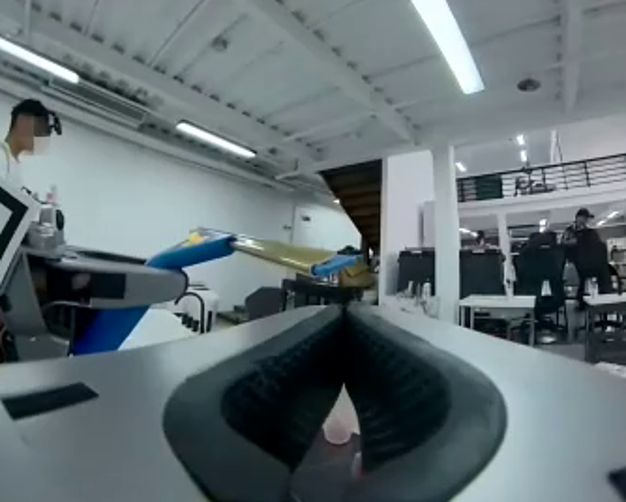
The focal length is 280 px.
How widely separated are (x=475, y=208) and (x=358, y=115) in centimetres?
680.5

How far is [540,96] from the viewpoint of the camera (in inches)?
91.35

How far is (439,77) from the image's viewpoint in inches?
92.08

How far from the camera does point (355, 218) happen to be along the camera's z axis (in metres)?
5.591

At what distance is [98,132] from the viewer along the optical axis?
3688 mm

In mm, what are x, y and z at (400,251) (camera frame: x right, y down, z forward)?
(1210, 44, 3937)

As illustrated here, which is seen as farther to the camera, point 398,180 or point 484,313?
point 398,180

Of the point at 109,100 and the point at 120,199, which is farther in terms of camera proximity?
the point at 120,199

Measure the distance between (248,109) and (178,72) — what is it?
103.3cm

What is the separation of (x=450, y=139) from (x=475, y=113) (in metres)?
0.471

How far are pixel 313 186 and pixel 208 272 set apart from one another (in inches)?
100.71

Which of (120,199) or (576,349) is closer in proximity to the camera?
(576,349)

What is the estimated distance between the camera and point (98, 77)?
9.204 ft

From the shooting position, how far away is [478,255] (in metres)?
3.208

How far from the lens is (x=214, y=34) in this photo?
2039 millimetres

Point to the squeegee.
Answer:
[190, 246]

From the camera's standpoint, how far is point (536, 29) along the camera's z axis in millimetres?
1421

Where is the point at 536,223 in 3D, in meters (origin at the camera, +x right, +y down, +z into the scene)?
(7.104, -0.455, 7.591)
